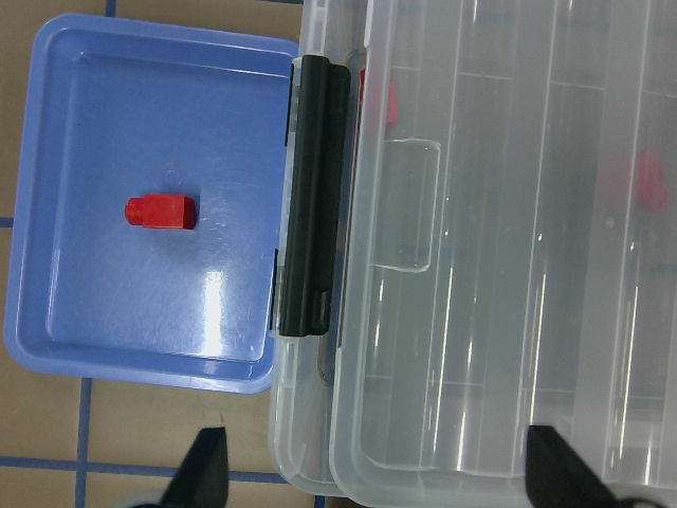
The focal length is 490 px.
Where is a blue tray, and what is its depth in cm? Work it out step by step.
Pixel: (142, 108)
Edges: (134, 380), (170, 26)
Apparent size = sqrt((170 - 134)^2 + (380 - 26)^2) = 356 px
Real size ≈ 33.5 cm
Distance from the camera = focal length * real size / apparent size = 490 * 33.5 / 356 = 46.1 cm
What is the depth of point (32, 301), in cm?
46.2
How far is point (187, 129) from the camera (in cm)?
48.0
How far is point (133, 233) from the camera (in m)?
0.479
